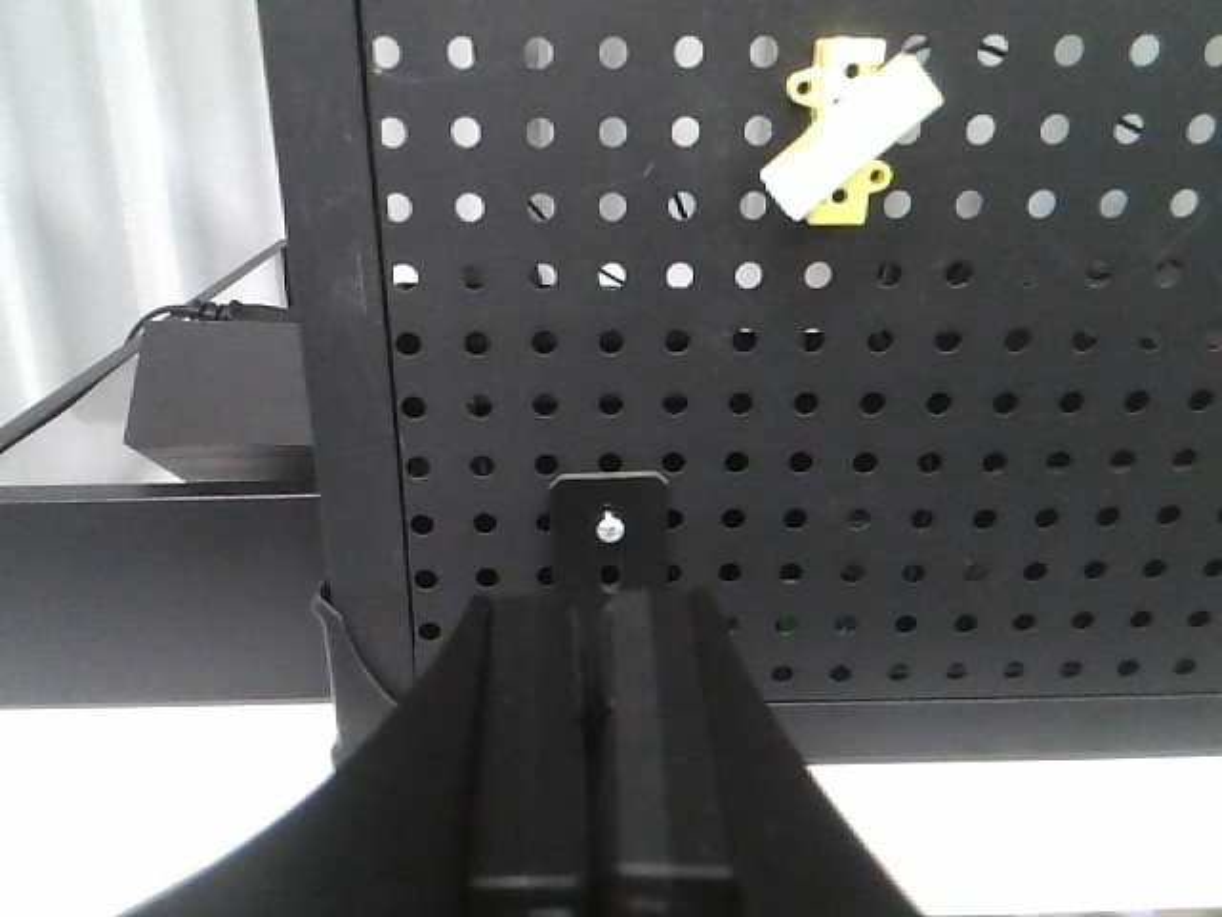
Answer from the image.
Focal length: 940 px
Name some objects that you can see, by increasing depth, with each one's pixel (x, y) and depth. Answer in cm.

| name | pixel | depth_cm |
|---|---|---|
| white plastic piece | [877, 109] | 18.7 |
| yellow plastic clip | [841, 60] | 19.2 |
| black perforated metal panel | [963, 442] | 23.1 |
| black metal bracket | [361, 702] | 25.6 |
| black box | [212, 400] | 27.9 |

